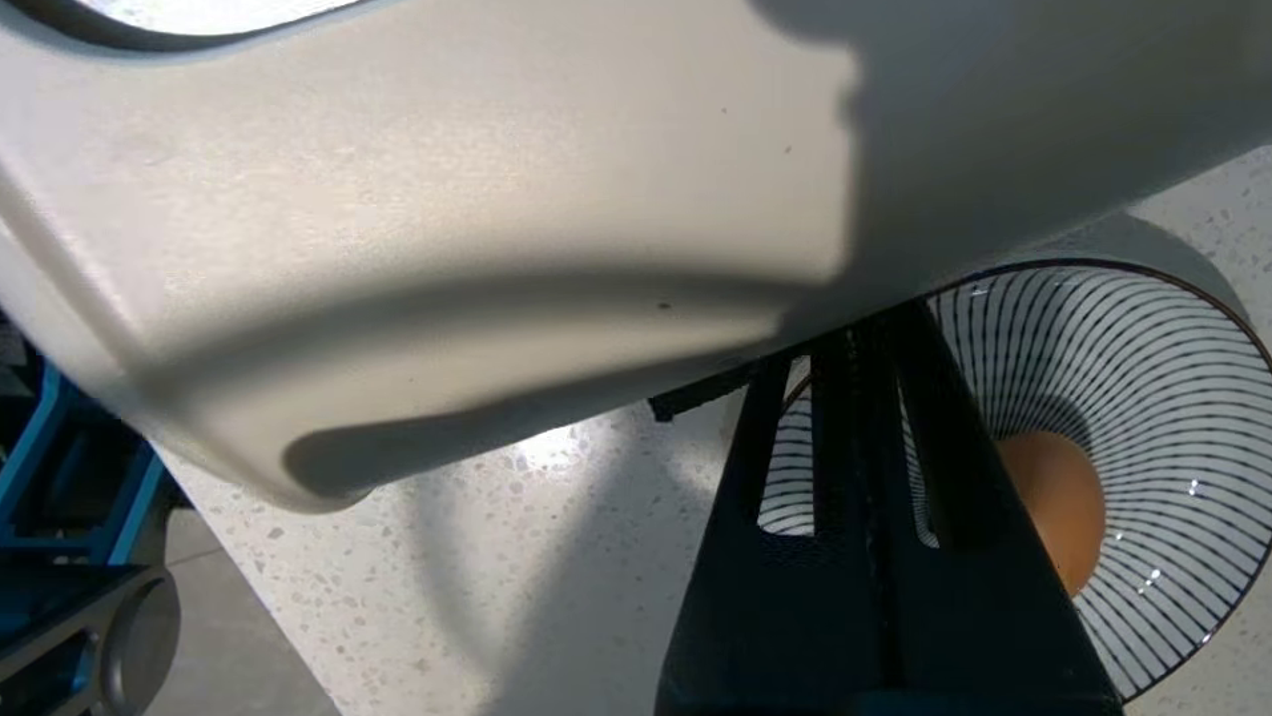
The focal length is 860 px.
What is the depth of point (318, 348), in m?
0.07
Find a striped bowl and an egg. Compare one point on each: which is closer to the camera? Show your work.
Striped bowl: at (1186, 402), depth ≈ 26.9 cm
Egg: at (1059, 503), depth ≈ 24.2 cm
Comparison: 24.2 < 26.9
Closer to the camera: egg
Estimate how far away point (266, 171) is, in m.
0.06
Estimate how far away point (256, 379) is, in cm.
6.9
